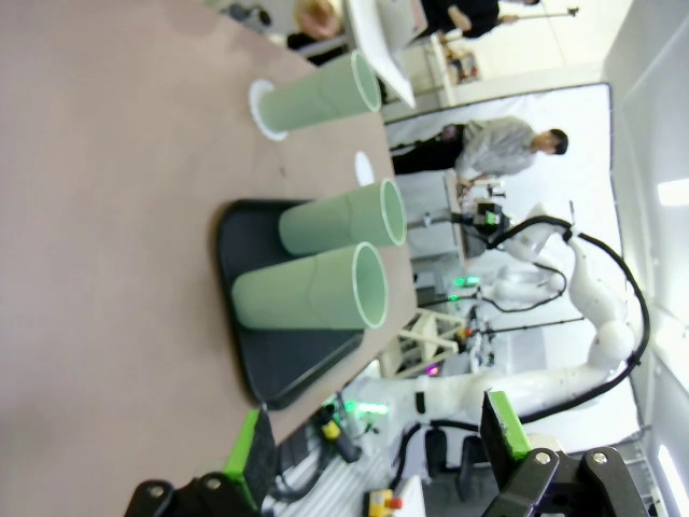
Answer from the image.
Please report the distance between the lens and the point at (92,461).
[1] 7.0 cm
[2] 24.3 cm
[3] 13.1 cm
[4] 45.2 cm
2
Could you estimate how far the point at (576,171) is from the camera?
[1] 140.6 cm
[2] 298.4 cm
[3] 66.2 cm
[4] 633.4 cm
2
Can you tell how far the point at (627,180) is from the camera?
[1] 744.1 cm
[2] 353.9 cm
2
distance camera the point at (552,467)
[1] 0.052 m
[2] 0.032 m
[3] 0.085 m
3
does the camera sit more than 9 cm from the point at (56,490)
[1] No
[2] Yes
2
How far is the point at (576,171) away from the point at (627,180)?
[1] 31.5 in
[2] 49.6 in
2
